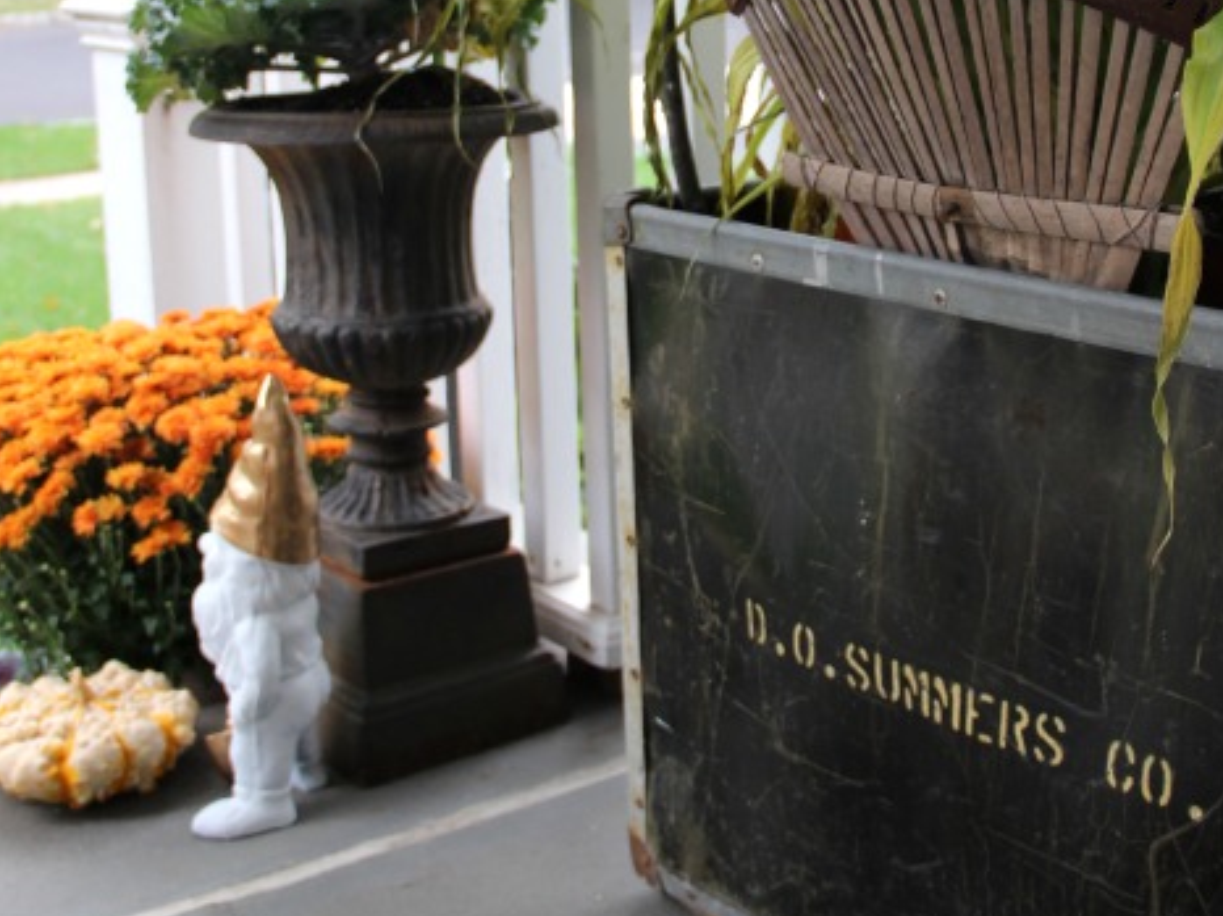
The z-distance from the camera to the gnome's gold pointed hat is 7.4ft.
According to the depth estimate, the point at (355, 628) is 7.7ft from the camera.
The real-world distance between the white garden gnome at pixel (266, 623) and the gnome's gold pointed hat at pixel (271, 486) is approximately 0.4ft.
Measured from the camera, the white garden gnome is 7.4ft away.
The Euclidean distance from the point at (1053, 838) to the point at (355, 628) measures 2.5ft.
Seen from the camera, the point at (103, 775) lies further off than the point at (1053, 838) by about 1.7ft.
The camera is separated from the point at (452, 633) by 7.9ft.
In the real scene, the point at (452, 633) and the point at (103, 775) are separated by 1.0ft, point to point.
